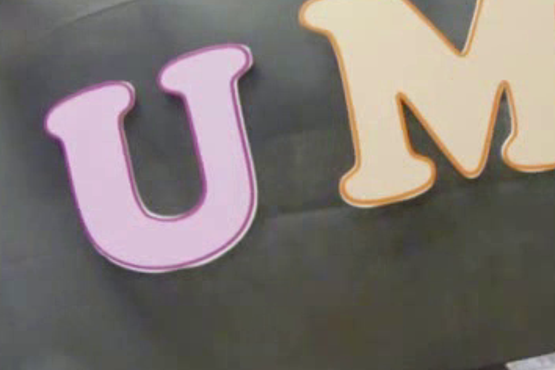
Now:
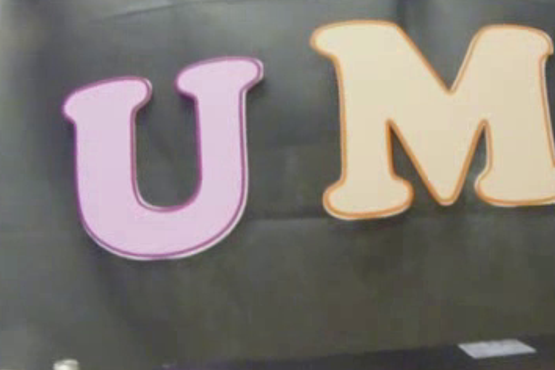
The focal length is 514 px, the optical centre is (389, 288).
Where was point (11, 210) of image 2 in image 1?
[16, 240]
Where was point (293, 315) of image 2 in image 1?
[329, 313]
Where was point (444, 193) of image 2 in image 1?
[469, 165]
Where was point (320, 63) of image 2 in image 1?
[314, 39]
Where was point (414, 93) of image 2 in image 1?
[422, 60]
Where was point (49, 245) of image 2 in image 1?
[62, 269]
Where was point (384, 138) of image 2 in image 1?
[397, 113]
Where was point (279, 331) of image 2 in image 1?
[317, 330]
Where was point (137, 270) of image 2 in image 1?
[157, 284]
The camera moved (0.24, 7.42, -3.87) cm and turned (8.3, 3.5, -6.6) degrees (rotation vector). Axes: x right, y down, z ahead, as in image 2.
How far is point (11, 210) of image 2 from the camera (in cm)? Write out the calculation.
In image 1: (16, 240)
Lens distortion: too large to triangulate
Depth by eye ≈ 59.1 cm
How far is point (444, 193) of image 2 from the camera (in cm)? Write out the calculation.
In image 1: (469, 165)
Lens distortion: too large to triangulate
Depth by eye ≈ 67.2 cm
